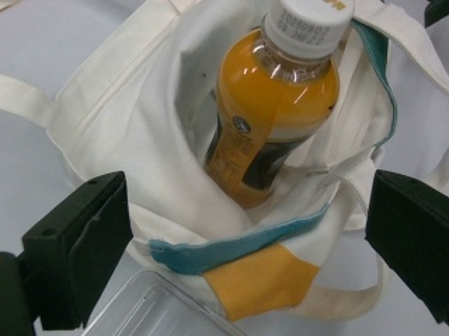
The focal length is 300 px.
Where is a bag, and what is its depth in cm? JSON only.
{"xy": [162, 81], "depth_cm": 18.5}
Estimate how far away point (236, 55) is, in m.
0.136
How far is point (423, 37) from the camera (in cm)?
19.7
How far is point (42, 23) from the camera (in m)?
0.302
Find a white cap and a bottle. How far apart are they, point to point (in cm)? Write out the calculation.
White cap: at (306, 24), depth ≈ 10.4 cm
Bottle: at (277, 80), depth ≈ 12.6 cm
Offset in the image plane ≈ 1.5 cm
Depth offset = 12.6 - 10.4 = 2.2 cm
Straight-line distance = √(offset in the image plane² + depth offset²) = √(1.5² + 2.2²) = 2.7 cm
